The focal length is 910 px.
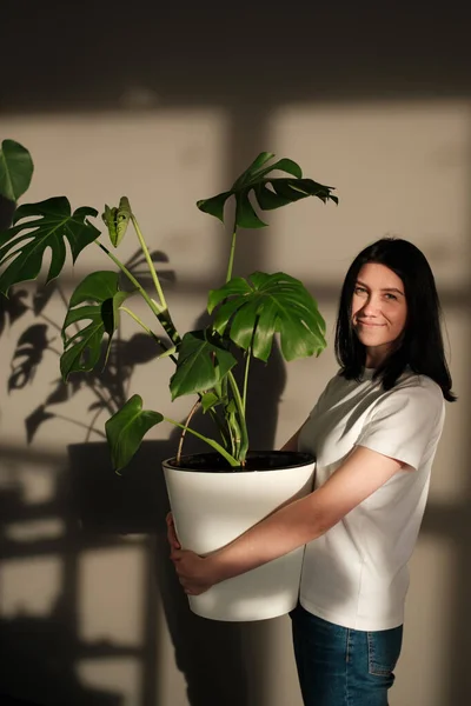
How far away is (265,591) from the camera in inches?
72.7

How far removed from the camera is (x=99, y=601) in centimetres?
281

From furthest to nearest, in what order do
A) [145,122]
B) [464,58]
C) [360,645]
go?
[145,122]
[464,58]
[360,645]

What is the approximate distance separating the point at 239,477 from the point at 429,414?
38cm

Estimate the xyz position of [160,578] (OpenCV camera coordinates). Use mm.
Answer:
(-220, 665, 2695)

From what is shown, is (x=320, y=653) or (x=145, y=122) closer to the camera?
(x=320, y=653)

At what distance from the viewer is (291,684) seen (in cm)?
247

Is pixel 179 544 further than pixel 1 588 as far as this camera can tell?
No

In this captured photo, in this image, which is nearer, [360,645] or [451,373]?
[360,645]

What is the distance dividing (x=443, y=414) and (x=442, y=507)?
0.56m

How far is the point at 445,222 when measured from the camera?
2.21m

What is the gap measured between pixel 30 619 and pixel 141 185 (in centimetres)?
144

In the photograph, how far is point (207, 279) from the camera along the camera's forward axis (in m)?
2.57

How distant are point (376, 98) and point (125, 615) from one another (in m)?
1.66

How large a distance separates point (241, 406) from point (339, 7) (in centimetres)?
110

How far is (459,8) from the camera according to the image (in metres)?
2.19

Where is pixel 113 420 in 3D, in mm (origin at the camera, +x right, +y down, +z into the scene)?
(-247, 137, 1850)

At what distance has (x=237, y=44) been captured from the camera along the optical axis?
8.18 feet

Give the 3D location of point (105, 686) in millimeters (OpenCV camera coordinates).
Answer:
(-402, 1031, 2824)

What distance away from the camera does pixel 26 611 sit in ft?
9.75

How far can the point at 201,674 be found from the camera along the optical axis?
2.62m

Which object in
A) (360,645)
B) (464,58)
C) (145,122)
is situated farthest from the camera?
(145,122)

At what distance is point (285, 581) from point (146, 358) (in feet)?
3.33
